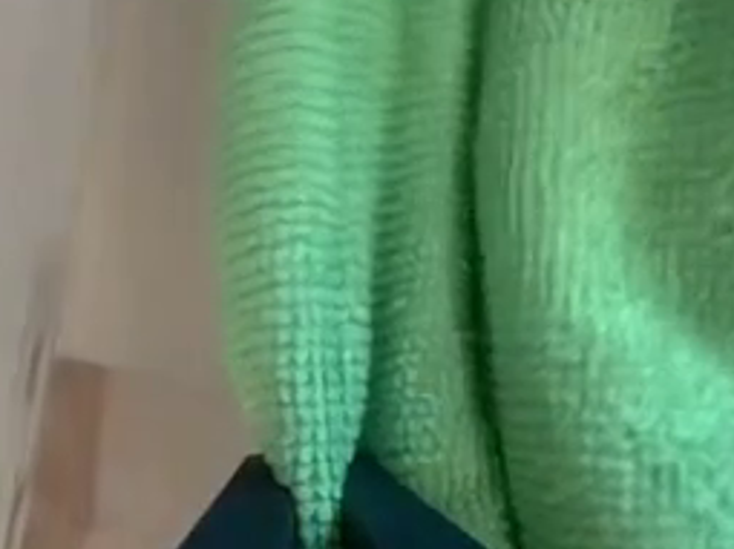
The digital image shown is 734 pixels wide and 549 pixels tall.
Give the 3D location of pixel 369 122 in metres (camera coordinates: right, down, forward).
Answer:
(0.000, -0.018, 0.111)

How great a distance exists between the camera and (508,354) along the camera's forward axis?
0.105m

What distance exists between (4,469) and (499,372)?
0.082 meters

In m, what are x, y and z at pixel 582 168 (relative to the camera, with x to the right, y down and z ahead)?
(0.023, -0.012, 0.109)

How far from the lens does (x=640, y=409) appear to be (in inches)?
3.92

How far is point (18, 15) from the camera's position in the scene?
152mm

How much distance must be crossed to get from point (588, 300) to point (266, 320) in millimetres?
34

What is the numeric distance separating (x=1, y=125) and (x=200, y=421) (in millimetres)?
64

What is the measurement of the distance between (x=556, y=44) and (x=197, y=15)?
53 millimetres

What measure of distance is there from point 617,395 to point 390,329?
25mm

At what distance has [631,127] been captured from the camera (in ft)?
0.361

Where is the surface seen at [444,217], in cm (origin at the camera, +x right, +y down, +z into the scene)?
(0.8, -0.6, 11.1)

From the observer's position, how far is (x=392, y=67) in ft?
0.376

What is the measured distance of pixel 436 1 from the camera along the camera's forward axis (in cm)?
11.6

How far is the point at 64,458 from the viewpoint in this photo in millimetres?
135

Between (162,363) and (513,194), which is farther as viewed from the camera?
(162,363)

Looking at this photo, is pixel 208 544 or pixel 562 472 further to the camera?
pixel 562 472

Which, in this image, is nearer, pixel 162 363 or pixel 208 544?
pixel 208 544

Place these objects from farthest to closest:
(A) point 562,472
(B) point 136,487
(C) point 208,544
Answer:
(B) point 136,487
(A) point 562,472
(C) point 208,544

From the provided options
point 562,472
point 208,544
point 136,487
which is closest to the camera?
point 208,544

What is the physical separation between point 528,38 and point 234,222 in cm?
4.0

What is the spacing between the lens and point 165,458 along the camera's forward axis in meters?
0.128

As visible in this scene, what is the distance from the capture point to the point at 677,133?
0.108 metres
